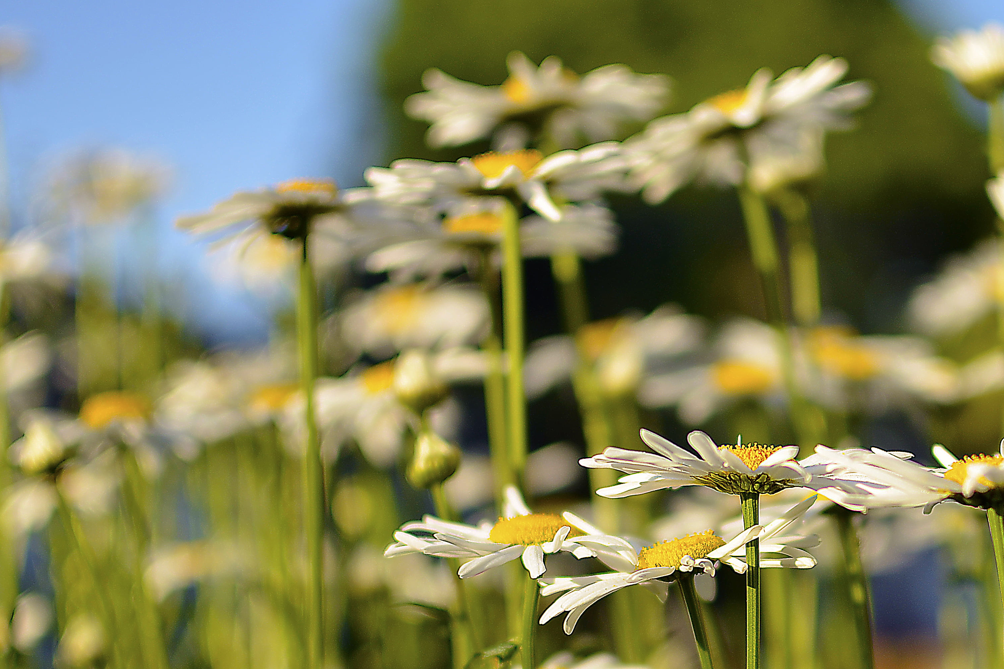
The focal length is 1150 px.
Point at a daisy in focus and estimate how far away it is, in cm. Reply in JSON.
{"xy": [722, 468], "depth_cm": 17.9}
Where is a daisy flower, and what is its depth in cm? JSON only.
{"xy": [673, 564], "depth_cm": 18.2}
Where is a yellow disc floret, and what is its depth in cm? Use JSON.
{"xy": [986, 459], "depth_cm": 19.0}
